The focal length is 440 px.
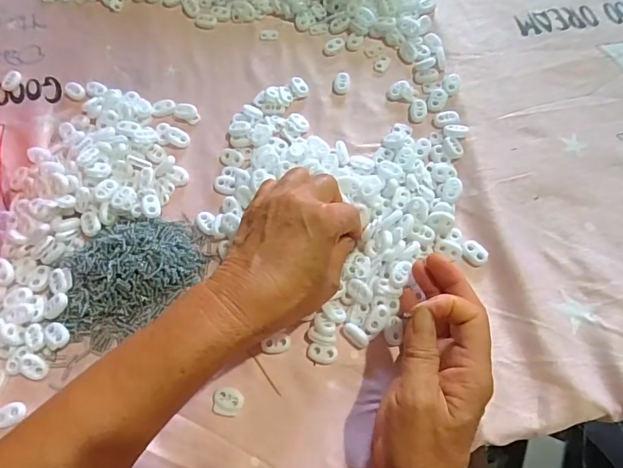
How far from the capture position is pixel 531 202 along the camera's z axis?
38.0cm

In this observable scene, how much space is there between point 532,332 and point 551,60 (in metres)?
0.27

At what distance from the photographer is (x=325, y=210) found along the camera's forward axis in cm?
29.2

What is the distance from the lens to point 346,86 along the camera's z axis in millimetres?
429

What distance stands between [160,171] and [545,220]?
1.105 ft

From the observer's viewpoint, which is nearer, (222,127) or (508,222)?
(508,222)

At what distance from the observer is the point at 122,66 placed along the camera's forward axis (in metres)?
0.45

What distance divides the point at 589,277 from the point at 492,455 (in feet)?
1.26

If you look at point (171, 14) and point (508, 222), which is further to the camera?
point (171, 14)

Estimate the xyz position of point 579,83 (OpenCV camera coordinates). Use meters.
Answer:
(0.256, -0.144, 0.423)

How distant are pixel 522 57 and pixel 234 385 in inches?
15.94

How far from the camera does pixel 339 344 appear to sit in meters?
0.34

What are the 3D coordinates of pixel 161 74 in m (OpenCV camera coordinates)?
(-0.150, -0.159, 0.442)

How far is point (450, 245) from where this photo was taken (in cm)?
36.3

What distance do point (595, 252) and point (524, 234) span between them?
0.06 m

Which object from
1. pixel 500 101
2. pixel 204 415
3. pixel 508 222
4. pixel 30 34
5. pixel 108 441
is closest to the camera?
pixel 108 441

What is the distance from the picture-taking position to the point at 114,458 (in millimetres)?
246

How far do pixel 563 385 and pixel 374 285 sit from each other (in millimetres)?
154

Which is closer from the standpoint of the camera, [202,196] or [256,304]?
[256,304]

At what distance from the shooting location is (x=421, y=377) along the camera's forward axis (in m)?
0.27

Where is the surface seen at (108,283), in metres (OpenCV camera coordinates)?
(-0.158, 0.039, 0.346)

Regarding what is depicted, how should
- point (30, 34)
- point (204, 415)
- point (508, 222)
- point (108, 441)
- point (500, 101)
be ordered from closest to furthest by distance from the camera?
point (108, 441) → point (204, 415) → point (508, 222) → point (500, 101) → point (30, 34)

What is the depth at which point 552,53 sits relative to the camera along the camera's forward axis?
0.44 m
